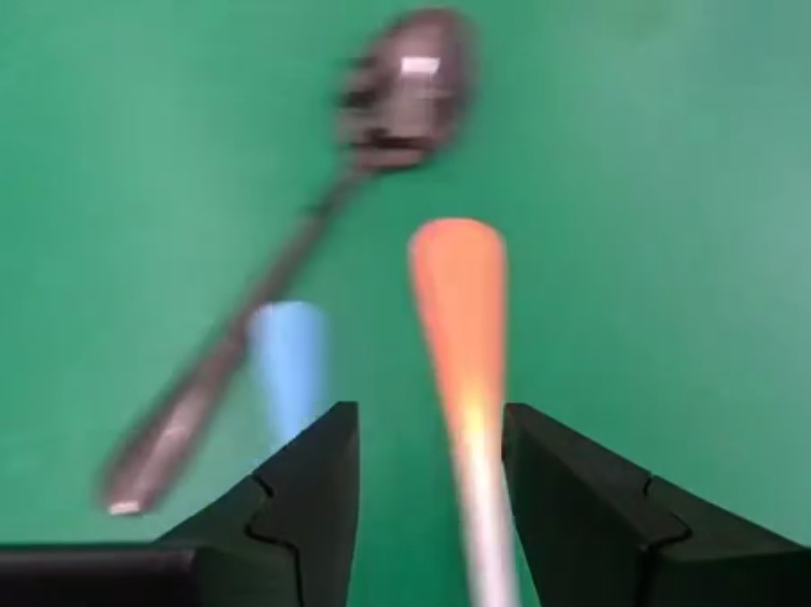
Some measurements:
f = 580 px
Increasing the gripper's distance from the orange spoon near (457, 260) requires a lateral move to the left.
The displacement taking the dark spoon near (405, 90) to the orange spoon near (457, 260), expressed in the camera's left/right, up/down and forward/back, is 1.5 cm to the right, 5.0 cm down and 0.1 cm back.
